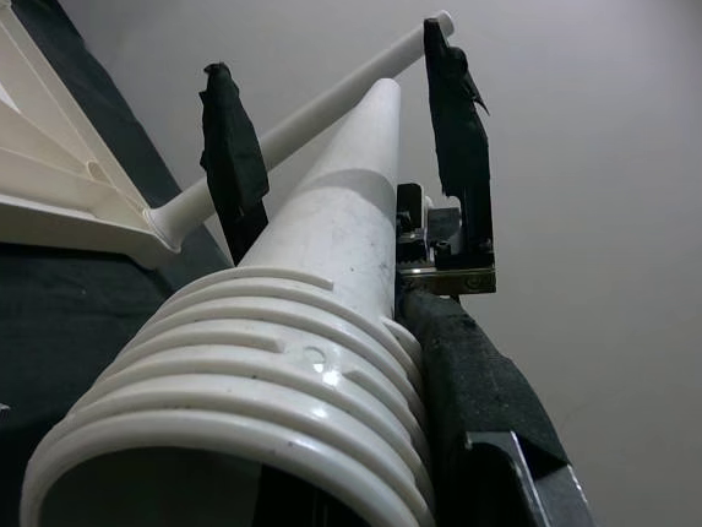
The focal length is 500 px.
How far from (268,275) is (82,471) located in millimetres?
34

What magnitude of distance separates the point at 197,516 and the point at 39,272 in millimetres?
272

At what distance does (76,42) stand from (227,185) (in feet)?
2.481

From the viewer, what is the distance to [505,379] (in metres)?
0.066

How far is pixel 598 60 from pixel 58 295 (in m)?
0.828

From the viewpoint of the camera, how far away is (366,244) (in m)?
0.102

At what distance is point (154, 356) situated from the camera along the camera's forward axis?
0.061m

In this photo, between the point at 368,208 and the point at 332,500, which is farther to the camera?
the point at 368,208

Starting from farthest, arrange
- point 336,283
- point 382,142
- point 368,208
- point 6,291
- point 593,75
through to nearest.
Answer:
point 593,75, point 6,291, point 382,142, point 368,208, point 336,283

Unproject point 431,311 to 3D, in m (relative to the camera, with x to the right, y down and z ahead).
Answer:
(0.014, 0.008, 0.084)

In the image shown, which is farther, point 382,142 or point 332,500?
point 382,142

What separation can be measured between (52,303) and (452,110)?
25.3 cm

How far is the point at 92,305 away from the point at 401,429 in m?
0.309

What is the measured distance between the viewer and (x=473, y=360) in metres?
0.068

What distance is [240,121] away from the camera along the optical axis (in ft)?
0.531

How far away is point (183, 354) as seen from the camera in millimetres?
59

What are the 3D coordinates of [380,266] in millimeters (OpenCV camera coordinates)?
(6, 1, 100)

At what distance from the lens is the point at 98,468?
0.065 metres

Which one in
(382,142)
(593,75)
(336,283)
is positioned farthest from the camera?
(593,75)

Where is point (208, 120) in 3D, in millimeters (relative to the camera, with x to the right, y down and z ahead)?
(-44, -45, 159)

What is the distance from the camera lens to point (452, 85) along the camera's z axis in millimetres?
133

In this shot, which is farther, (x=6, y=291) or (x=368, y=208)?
(x=6, y=291)

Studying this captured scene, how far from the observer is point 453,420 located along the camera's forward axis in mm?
60
